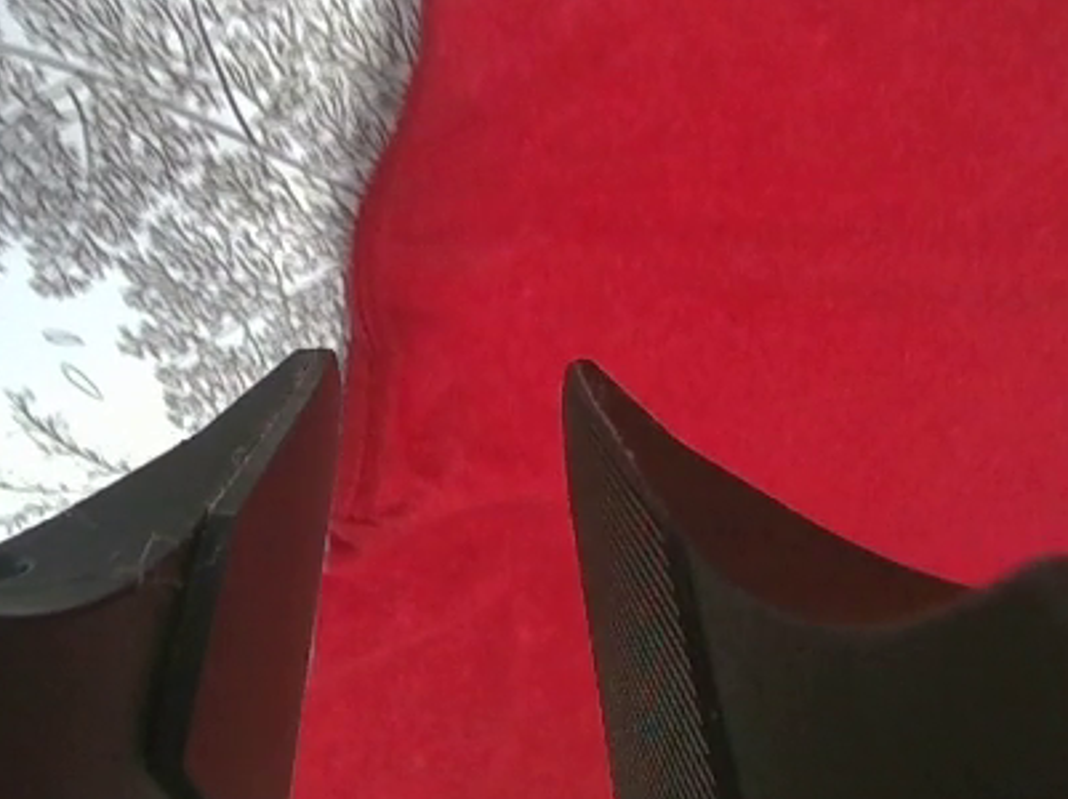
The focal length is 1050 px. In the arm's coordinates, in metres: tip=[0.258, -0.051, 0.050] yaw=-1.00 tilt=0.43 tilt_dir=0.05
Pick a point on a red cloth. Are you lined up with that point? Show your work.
Red cloth: pixel (864, 102)
Going straight down, the gripper lands at: (396, 256)
Offset right in the picture ≈ 0.082 m
Offset up in the picture ≈ 0.024 m
Picture right, in the arm's axes = (cos(yaw), sin(yaw)) = (cos(-1.00), sin(-1.00)) = (0.540, -0.841)
Picture up, in the arm's axes = (-sin(yaw), cos(yaw)) = (0.841, 0.540)
Move = offset right × picture right + offset up × picture up = 0.082 × (0.540, -0.841) + 0.024 × (0.841, 0.540) = (0.064, -0.056) m
Target = tip + move = (0.258, -0.051) + (0.064, -0.056) = (0.322, -0.107) m
Length of the move = √(0.064² + (-0.056)²) = 0.085 m
Lined up (within 0.02 m)? 0.085 ≥ 0.02, so no
